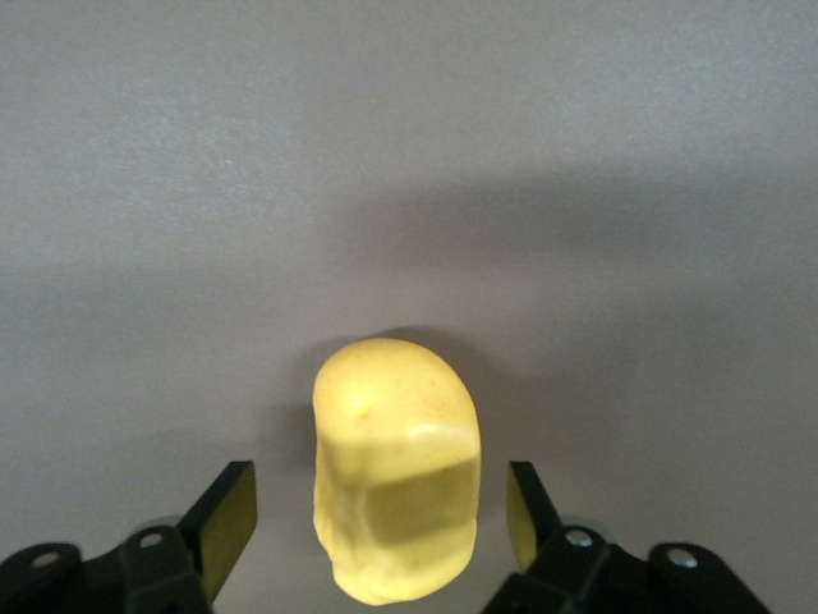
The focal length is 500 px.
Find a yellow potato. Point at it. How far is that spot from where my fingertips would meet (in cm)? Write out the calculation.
Where the fingertips would meet: pixel (381, 499), depth ≈ 16.4 cm
Yellow potato: pixel (398, 491), depth ≈ 15.5 cm
Ahead = object depth − fingertip depth = 15.5 − 16.4 = -0.9 cm
Right of the fingertips ≈ 0.6 cm
Down from the fingertips ≈ -0.6 cm
Straight-line distance = √(ahead² + right² + down²) = √((-0.9)² + 0.6² + (-0.6)²) = 1.2 cm
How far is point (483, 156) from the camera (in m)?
0.173
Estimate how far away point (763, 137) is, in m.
0.173
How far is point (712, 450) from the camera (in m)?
0.201
